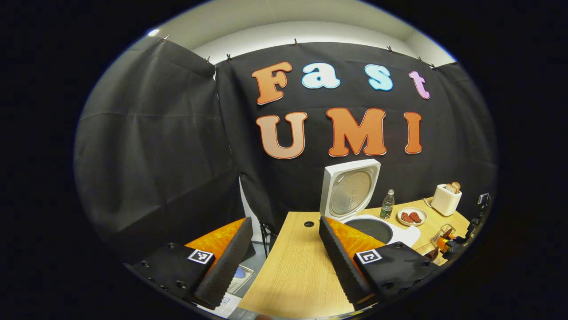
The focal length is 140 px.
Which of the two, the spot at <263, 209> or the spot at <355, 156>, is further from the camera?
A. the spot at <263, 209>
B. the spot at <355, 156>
A
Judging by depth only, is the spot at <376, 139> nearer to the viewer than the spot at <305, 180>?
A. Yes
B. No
A
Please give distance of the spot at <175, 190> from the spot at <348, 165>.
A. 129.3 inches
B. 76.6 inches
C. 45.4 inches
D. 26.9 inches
D
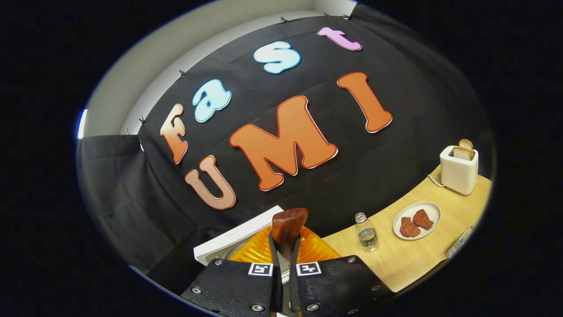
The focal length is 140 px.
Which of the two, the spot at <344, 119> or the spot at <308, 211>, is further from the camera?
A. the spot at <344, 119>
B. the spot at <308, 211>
B
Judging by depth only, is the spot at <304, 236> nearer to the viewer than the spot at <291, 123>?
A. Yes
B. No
A
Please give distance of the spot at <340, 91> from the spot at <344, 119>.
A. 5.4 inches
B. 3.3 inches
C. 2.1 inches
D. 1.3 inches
A
